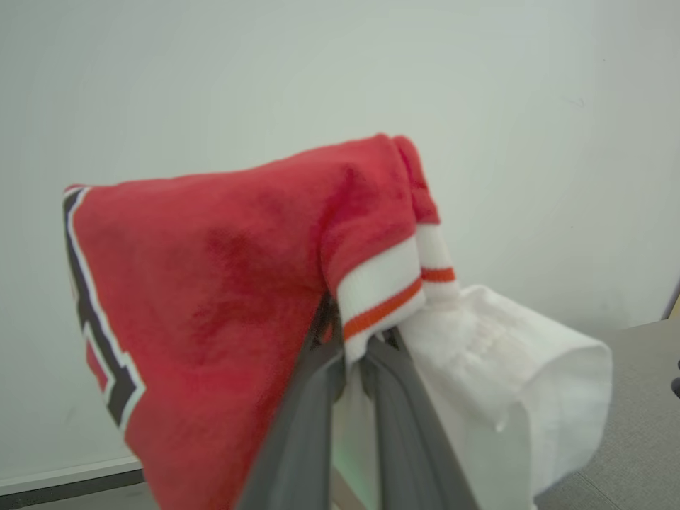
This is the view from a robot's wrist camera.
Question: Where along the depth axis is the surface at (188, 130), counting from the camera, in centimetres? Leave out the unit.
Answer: 51.2

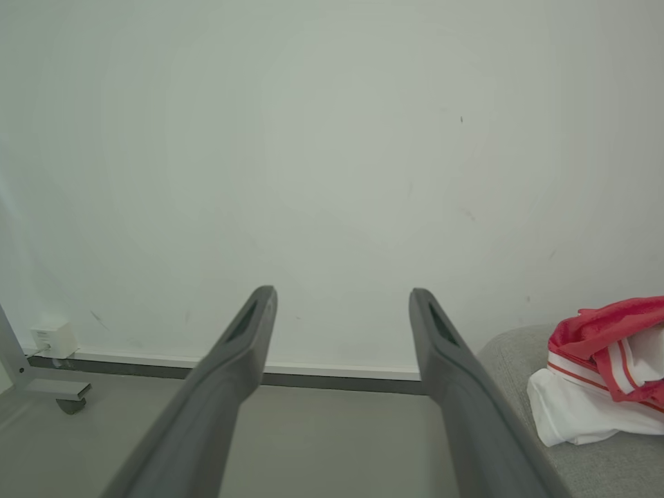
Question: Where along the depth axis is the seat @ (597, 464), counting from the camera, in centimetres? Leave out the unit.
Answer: 23.2

